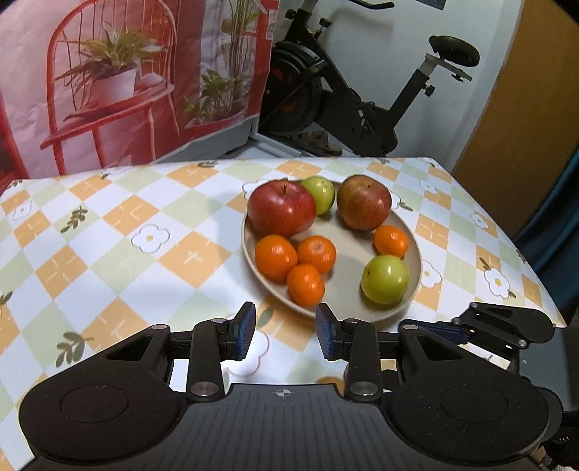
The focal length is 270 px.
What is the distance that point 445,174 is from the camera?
495 mm

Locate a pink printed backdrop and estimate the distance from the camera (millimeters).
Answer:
(127, 83), 558 millimeters

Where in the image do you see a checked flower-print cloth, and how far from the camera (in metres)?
[145,236], 0.269 metres

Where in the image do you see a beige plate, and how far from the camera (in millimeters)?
[344, 268], 277 millimeters

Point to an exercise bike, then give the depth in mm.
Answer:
[360,104], 875 mm

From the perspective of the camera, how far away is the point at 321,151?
1.349 m

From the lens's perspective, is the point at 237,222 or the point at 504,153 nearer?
the point at 237,222

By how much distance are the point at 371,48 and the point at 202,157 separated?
3.232ft

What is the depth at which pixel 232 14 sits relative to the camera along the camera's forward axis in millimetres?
681

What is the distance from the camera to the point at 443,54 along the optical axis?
0.668m

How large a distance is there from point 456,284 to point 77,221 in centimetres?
47.9

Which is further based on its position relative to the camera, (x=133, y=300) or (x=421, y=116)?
(x=421, y=116)

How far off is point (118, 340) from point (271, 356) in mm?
133

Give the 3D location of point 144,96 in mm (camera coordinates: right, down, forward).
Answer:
(-413, -439, 636)

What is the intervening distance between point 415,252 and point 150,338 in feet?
0.907

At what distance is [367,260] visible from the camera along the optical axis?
289 millimetres

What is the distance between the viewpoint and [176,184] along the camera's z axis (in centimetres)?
33.4

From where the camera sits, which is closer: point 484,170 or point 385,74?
point 484,170

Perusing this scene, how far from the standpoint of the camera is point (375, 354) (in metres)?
0.078

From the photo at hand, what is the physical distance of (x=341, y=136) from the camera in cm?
119.4

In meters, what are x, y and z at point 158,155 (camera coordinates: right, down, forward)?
(-0.432, -0.310, 0.828)
